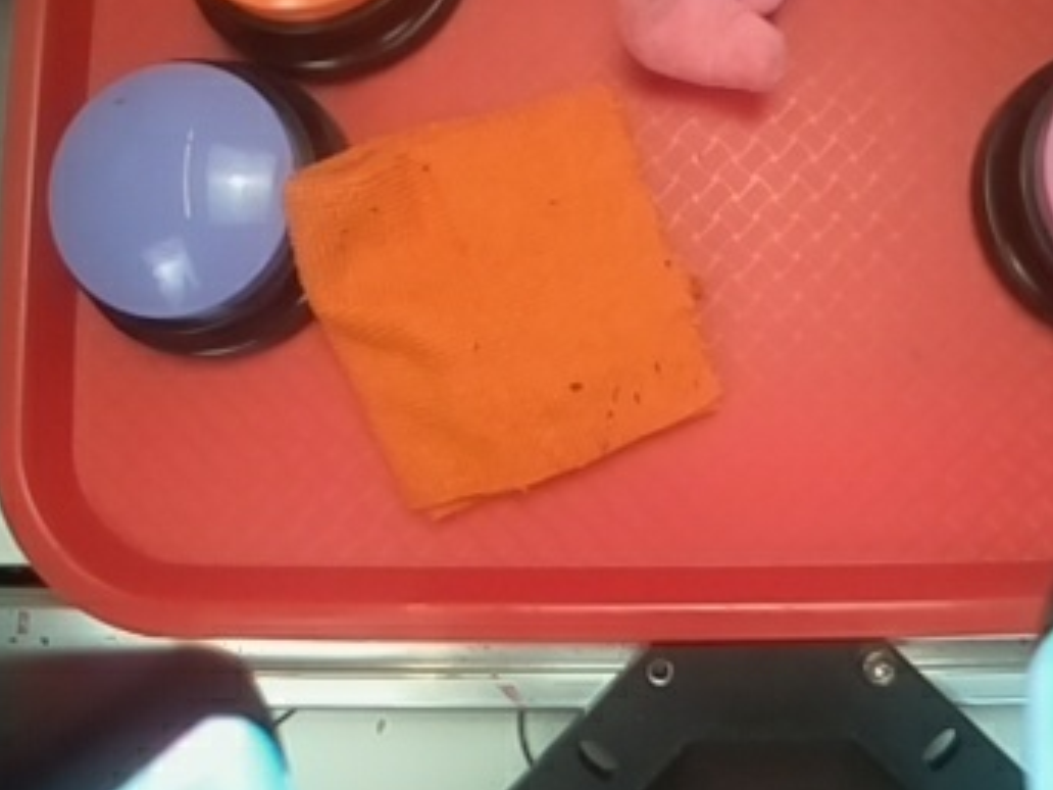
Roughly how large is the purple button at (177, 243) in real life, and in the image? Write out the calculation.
Real size ≈ 7.8 cm
Edge pixels: (158, 346), (211, 63)
Apparent size = √((211 − 158)² + (346 − 63)²) = 288 px
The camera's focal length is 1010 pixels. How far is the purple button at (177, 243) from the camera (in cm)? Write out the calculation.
Distance from the camera = focal length × real size ÷ apparent size = 1010 × 7.8 ÷ 288 = 27.4 cm
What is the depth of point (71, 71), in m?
0.295
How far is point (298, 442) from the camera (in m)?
0.290
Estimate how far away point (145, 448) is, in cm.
28.9
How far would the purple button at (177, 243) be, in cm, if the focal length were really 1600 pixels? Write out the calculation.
Distance from the camera = focal length × real size ÷ apparent size = 1600 × 7.8 ÷ 288 = 43.3 cm
